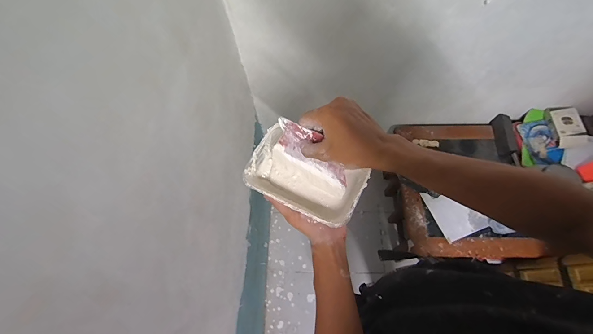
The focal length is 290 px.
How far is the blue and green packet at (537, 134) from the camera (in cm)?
111.9
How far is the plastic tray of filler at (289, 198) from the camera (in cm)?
44.6
